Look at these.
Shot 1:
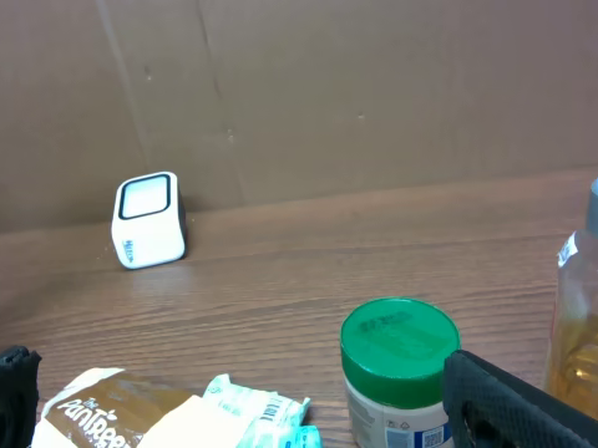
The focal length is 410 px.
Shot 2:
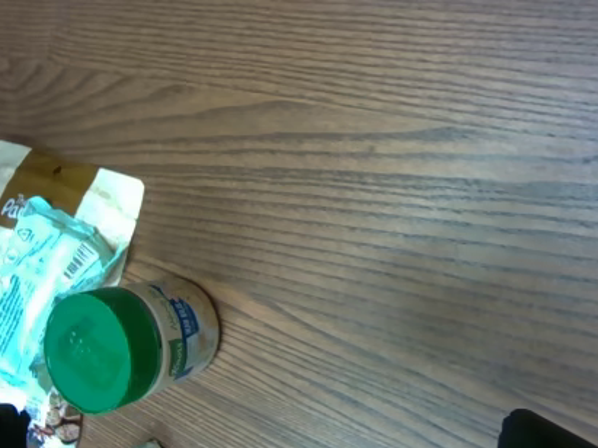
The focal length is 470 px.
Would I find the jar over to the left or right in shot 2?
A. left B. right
A

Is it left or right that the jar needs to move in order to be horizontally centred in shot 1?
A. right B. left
B

